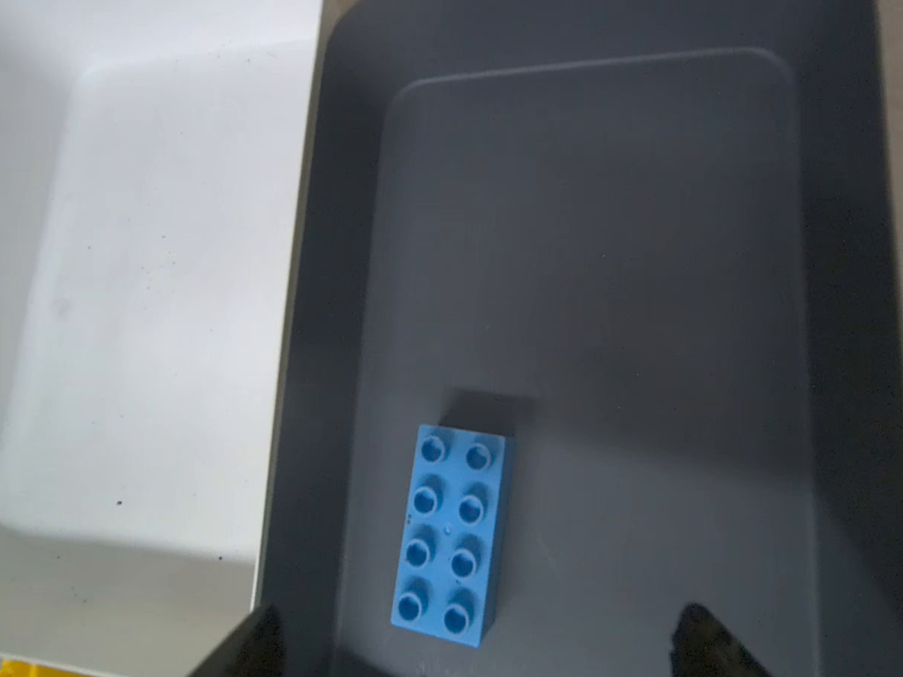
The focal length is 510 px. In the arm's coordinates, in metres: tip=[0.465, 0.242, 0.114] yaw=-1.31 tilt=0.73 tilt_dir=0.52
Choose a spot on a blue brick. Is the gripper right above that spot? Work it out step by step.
Blue brick: pixel (445, 583)
Going straight down, the gripper lands at: (532, 571)
Error right in the picture ≈ -0.026 m
Error up in the picture ≈ -0.001 m
Picture right, in the arm's axes = (cos(yaw), sin(yaw)) = (cos(-1.31), sin(-1.31)) = (0.258, -0.966)
Picture up, in the arm's axes = (-sin(yaw), cos(yaw)) = (0.966, 0.258)
Move = error right * picture right + error up * picture up = -0.026 * (0.258, -0.966) + (-0.001) * (0.966, 0.258) = (-0.008, 0.025) m
Goal = tip + move = (0.465, 0.242) + (-0.008, 0.025) = (0.457, 0.267) m
Distance to move = sqrt((-0.008)^2 + 0.025^2) = 0.026 m
Lined up (within 0.02 m)? 0.026 >= 0.02, so no
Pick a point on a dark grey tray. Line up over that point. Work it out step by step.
Dark grey tray: pixel (600, 269)
Going straight down, the gripper lands at: (532, 571)
Error right in the picture ≈ 0.030 m
Error up in the picture ≈ 0.104 m
Picture right, in the arm's axes = (cos(yaw), sin(yaw)) = (cos(-1.31), sin(-1.31)) = (0.258, -0.966)
Picture up, in the arm's axes = (-sin(yaw), cos(yaw)) = (0.966, 0.258)
Move = error right * picture right + error up * picture up = 0.030 * (0.258, -0.966) + 0.104 * (0.966, 0.258) = (0.108, -0.002) m
Goal = tip + move = (0.465, 0.242) + (0.108, -0.002) = (0.573, 0.240) m
Distance to move = sqrt(0.108^2 + (-0.002)^2) = 0.108 m
Lined up before the move (within 0.02 m)? 0.108 >= 0.02, so no
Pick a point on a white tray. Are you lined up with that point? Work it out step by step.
White tray: pixel (57, 537)
Going straight down, the gripper lands at: (532, 571)
Error right in the picture ≈ -0.217 m
Error up in the picture ≈ 0.008 m
Picture right, in the arm's axes = (cos(yaw), sin(yaw)) = (cos(-1.31), sin(-1.31)) = (0.258, -0.966)
Picture up, in the arm's axes = (-sin(yaw), cos(yaw)) = (0.966, 0.258)
Move = error right * picture right + error up * picture up = -0.217 * (0.258, -0.966) + 0.008 * (0.966, 0.258) = (-0.048, 0.212) m
Goal = tip + move = (0.465, 0.242) + (-0.048, 0.212) = (0.417, 0.454) m
Distance to move = sqrt((-0.048)^2 + 0.212^2) = 0.217 m
Lined up (within 0.02 m)? 0.217 >= 0.02, so no
